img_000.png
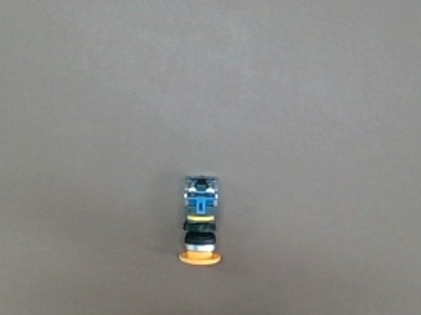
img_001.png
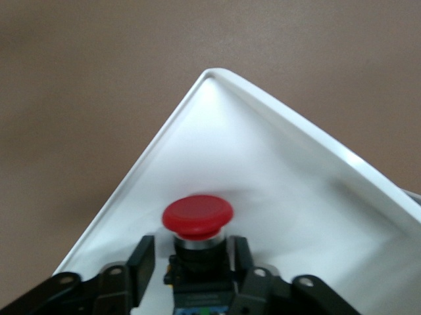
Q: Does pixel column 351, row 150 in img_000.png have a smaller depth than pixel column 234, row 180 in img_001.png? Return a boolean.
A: false
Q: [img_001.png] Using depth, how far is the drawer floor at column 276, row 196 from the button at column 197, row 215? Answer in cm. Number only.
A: 5.6
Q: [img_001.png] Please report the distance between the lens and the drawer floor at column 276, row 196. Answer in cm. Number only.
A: 16.5
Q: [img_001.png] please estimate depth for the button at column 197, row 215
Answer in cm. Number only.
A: 14.1
